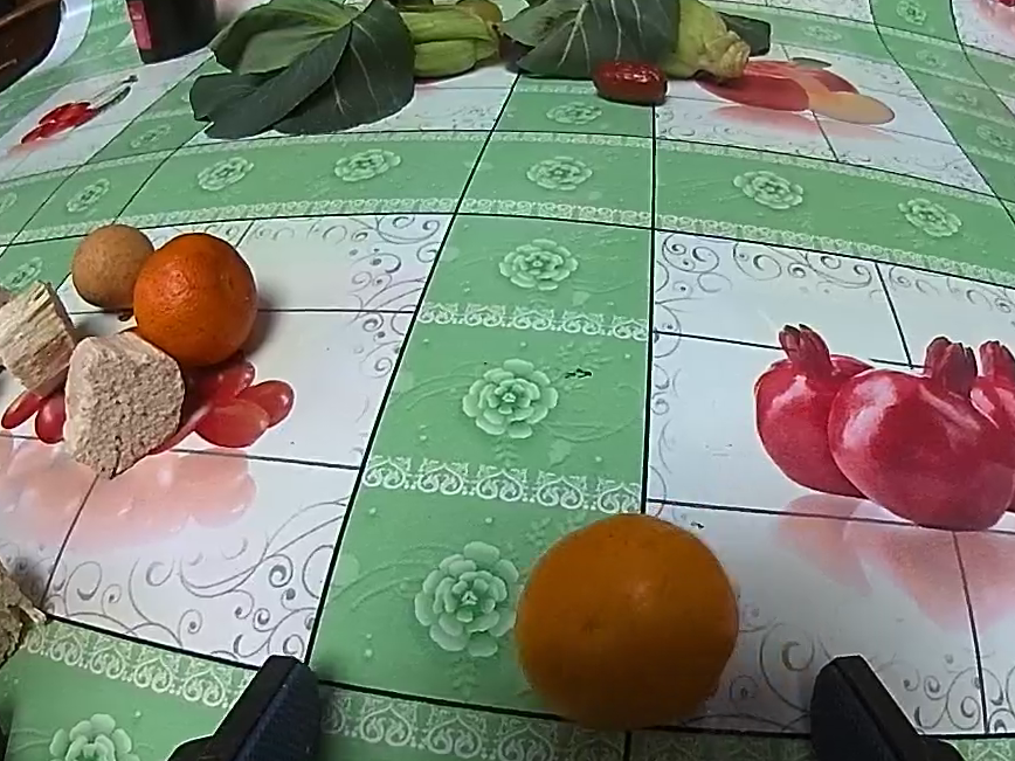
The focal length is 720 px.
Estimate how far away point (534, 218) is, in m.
0.201
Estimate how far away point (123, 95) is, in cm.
31.2
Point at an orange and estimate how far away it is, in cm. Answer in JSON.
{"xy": [629, 608], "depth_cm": 9.7}
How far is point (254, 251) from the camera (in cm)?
19.8
